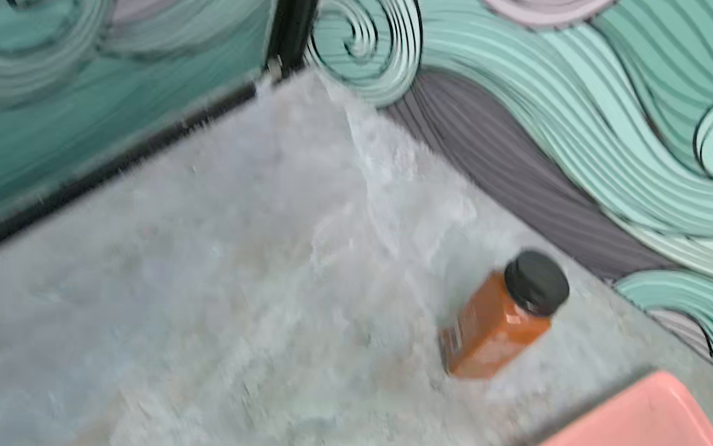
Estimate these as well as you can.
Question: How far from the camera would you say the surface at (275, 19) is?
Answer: I'd estimate 49.4 centimeters.

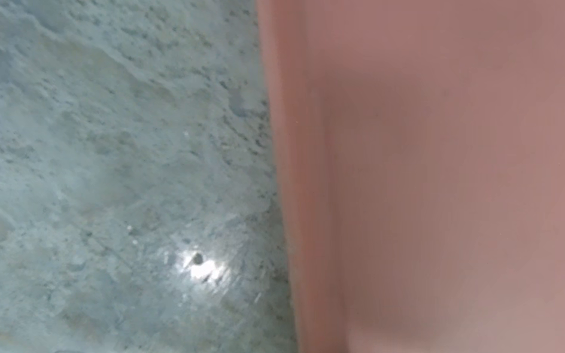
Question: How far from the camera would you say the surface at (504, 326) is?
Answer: I'd estimate 9.7 centimeters.

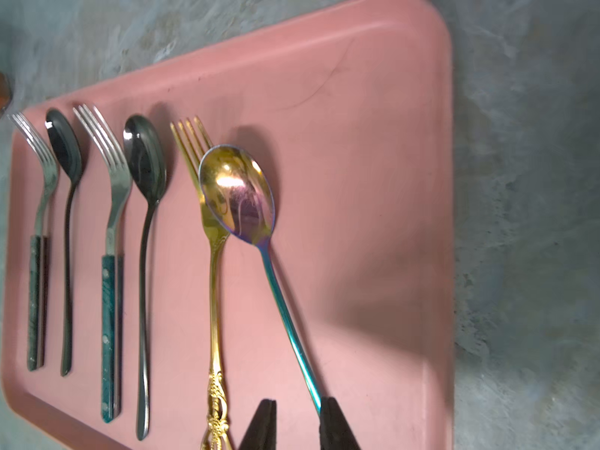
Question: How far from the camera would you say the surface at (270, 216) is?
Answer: I'd estimate 13.2 centimeters.

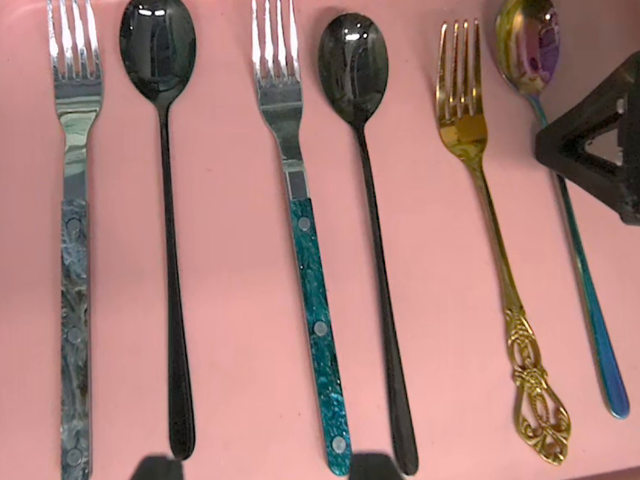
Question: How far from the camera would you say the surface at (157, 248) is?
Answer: I'd estimate 26.8 centimeters.

